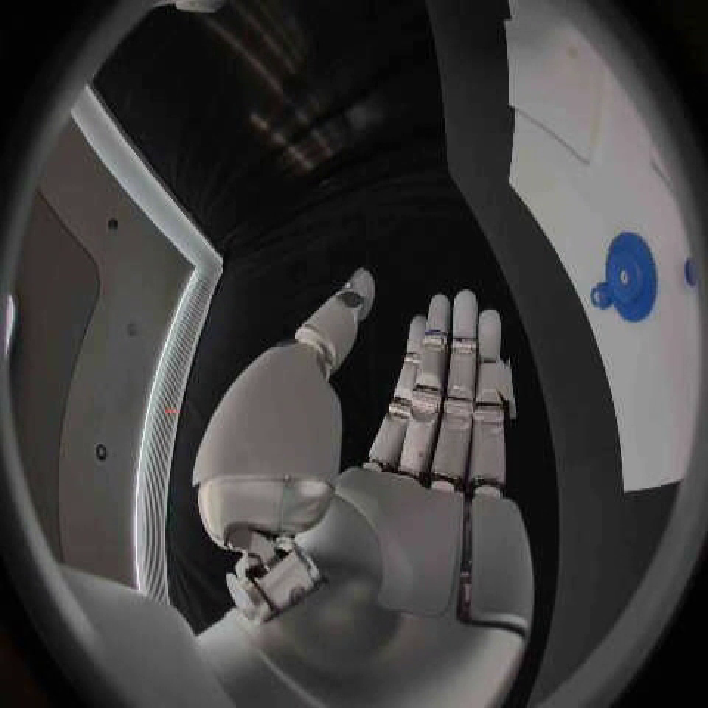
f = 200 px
### Which is farther out, point <282, 189> or point <427, 288>?
Point <282, 189>

### How far is point <291, 319> from me, looking through this camera?
Approx. 860 mm

### What's the camera depth reading for point <403, 283>?
Approx. 691 mm

### Camera distance of point <297, 183>?
Approx. 984 mm

### Give me the depth of point <185, 413>.
Approx. 1119 mm

### Give me the range from the camera to point <260, 269>.
Approx. 1066 mm

### distance from point <185, 413> to point <291, 319>?
Approx. 1076 mm

### Estimate the true distance between point <427, 288> and point <260, 269>.
Approx. 926 mm

